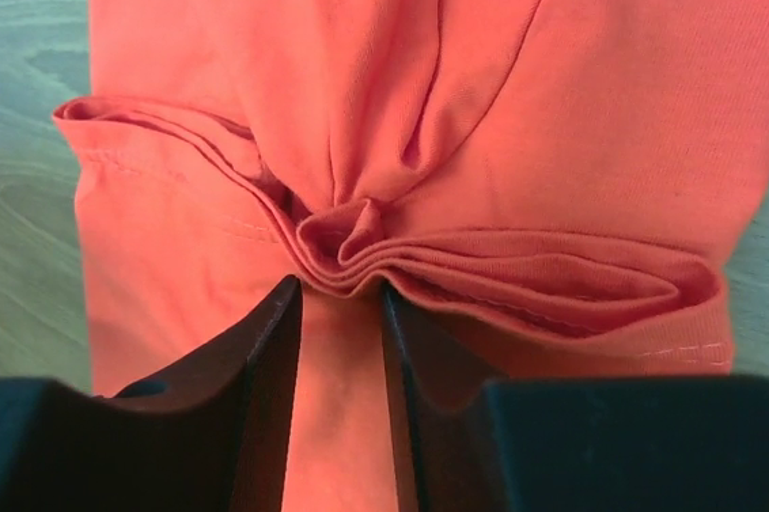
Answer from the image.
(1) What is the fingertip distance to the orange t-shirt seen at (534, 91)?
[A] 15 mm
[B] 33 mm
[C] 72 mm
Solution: [C] 72 mm
